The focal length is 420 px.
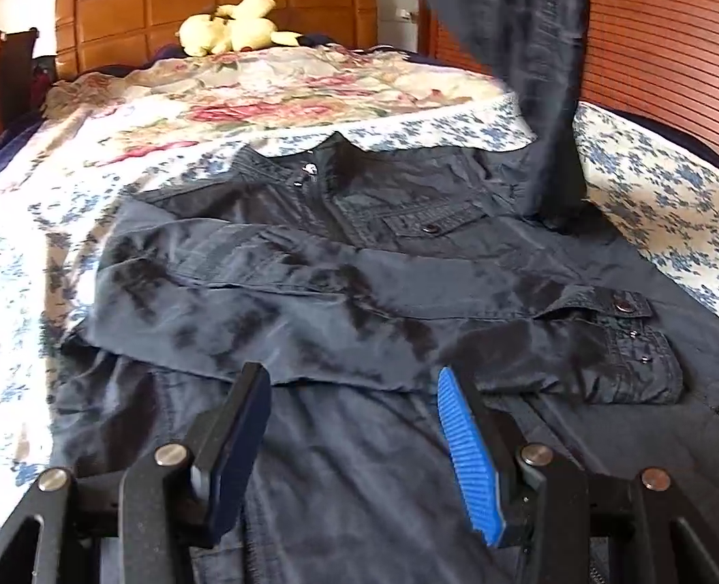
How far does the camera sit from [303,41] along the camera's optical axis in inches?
54.99

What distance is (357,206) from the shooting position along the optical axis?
46.1 centimetres

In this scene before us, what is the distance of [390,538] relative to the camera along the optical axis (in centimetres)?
16.1

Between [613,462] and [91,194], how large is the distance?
2.181 ft

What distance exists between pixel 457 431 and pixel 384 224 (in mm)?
349

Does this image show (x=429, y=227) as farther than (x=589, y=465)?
Yes

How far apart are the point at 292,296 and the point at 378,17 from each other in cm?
198.9

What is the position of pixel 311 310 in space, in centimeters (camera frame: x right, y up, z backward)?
(-3.5, -1.3, -30.0)

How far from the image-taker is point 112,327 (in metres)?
0.270

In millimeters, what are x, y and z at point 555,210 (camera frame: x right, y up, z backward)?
(193, 78, -375)

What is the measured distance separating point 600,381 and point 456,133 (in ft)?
1.903

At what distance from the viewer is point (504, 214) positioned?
430 mm

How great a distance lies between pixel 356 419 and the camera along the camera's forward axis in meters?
0.229

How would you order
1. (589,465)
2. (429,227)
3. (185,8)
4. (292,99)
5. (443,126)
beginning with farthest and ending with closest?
(185,8) → (292,99) → (443,126) → (429,227) → (589,465)

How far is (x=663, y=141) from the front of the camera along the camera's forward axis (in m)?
0.614

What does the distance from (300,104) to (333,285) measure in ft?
2.473

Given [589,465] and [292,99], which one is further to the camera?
[292,99]

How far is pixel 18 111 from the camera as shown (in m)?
0.878

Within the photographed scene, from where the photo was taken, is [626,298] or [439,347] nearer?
[439,347]

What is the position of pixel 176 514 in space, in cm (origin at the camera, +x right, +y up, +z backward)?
(-3.3, -4.1, -6.3)

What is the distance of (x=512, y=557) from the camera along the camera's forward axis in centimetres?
14.9

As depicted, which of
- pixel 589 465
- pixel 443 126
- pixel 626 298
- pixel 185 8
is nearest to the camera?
pixel 589 465

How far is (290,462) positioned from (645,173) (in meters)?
0.680
